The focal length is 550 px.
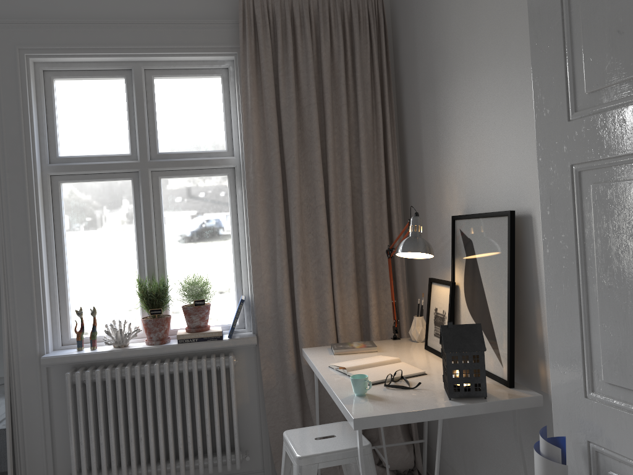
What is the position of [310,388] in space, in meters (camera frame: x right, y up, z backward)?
(-0.03, -0.80, -2.86)

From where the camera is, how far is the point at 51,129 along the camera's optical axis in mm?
2926

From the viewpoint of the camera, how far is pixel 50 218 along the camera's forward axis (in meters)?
2.90

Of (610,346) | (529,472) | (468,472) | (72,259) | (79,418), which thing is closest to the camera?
(610,346)

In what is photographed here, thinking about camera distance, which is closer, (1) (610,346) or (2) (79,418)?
(1) (610,346)

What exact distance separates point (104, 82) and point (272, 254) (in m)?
1.32

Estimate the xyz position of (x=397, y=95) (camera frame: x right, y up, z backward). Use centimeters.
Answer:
(46, 80, -313)

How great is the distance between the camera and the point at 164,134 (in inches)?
120

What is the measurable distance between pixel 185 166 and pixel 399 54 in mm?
1338

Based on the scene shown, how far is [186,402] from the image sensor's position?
282 centimetres

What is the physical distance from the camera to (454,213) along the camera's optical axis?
247 cm

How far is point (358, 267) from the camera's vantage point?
3041mm

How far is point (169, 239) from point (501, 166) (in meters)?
1.84

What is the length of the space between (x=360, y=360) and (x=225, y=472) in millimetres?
1193

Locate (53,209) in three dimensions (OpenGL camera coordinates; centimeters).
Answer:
(-140, 14, -293)

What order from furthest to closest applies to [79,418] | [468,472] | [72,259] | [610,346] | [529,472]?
[72,259] → [79,418] → [468,472] → [529,472] → [610,346]

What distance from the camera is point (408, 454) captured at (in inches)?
113

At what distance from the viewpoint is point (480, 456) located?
2379mm

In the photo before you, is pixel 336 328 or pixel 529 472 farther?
pixel 336 328

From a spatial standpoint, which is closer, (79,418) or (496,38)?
(496,38)

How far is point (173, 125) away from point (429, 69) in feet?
4.65

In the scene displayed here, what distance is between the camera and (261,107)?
294cm

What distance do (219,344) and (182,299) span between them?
37 centimetres
